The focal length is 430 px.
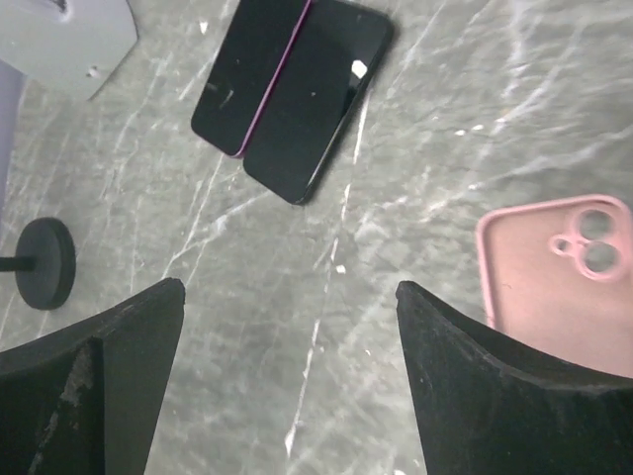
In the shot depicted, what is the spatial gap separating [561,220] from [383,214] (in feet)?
0.349

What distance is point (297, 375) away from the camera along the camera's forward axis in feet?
1.073

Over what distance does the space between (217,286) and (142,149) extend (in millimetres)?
167

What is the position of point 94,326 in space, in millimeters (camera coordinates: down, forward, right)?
(21, 97, -51)

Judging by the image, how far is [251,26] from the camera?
0.349 meters

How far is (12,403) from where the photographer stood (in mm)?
63

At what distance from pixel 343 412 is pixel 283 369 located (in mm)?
57

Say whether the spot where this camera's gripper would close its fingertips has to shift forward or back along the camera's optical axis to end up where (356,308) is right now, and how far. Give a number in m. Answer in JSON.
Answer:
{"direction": "forward", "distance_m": 0.156}

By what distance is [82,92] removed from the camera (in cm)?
45.9

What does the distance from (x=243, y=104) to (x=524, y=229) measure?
0.232 metres

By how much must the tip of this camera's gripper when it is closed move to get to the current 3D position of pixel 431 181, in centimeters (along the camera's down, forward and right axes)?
(-5.4, 13.3, 8.5)

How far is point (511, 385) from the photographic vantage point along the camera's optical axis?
0.067 m

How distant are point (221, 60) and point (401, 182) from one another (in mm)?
194

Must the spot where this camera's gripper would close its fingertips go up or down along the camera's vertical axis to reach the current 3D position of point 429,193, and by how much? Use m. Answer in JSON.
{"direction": "up", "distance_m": 0.047}

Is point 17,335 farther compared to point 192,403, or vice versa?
point 17,335

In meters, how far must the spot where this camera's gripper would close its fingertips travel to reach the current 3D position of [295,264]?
0.183

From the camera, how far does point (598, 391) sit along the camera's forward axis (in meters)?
0.047

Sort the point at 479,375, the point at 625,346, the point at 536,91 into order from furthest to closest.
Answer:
the point at 536,91
the point at 625,346
the point at 479,375

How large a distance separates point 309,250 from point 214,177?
116 millimetres

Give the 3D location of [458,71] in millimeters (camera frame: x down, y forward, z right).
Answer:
(-106, 275, 90)

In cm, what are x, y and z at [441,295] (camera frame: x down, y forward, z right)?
(3.7, 27.6, 8.0)

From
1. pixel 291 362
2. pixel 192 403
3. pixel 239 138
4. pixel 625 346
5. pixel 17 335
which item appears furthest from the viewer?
pixel 17 335

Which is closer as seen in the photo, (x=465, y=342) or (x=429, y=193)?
(x=465, y=342)

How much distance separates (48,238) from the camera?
0.478 meters

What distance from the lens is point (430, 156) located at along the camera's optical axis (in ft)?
0.926

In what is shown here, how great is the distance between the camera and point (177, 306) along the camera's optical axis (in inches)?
5.64

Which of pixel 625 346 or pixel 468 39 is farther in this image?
pixel 468 39
